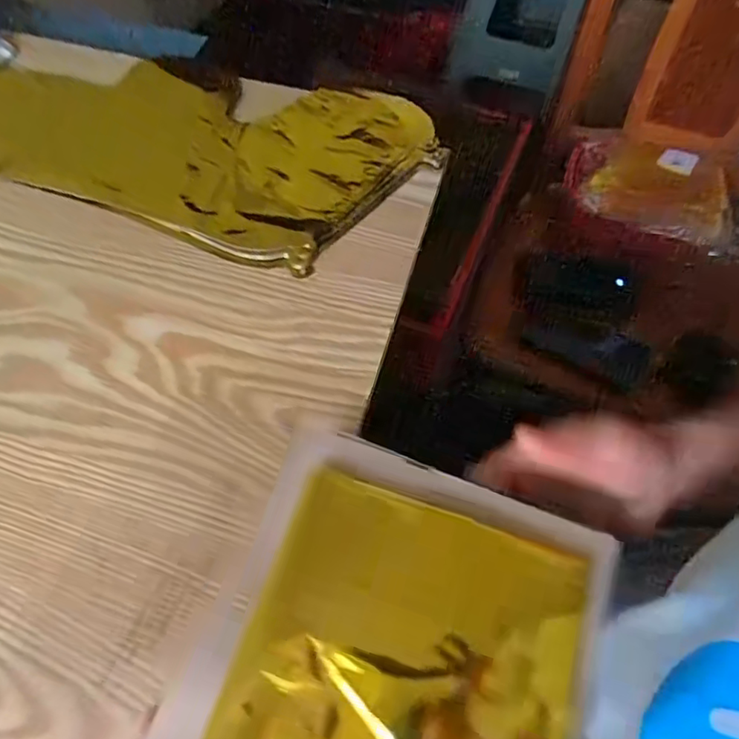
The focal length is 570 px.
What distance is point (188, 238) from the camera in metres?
0.42

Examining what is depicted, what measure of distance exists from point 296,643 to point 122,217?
0.33 metres

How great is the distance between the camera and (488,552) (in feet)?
0.91

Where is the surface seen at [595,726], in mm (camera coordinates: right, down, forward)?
(86, 138, 227)

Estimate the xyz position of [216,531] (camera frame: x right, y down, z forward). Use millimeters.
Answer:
(-85, 89, 307)

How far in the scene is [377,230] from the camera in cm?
43.3

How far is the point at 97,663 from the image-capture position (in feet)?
0.88

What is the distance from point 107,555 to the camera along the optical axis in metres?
0.29

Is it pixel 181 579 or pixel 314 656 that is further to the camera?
pixel 181 579

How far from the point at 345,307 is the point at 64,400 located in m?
0.19

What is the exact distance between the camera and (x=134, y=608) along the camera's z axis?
284 mm

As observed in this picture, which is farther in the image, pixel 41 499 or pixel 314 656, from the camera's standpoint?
pixel 41 499

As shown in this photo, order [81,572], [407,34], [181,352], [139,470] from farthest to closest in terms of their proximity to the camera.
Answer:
[407,34], [181,352], [139,470], [81,572]

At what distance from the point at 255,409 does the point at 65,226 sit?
217mm

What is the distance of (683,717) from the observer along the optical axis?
192 mm

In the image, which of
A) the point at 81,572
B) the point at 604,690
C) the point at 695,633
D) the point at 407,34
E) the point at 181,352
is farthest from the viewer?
the point at 407,34

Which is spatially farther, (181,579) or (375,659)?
(181,579)

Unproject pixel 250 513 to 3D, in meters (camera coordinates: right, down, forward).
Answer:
(-0.067, 0.080, 0.314)

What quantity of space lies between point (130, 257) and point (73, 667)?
0.27 meters

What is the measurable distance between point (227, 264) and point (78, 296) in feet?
0.35

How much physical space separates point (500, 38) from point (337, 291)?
196 millimetres

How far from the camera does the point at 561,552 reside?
278 mm

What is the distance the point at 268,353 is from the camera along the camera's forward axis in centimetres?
37.1
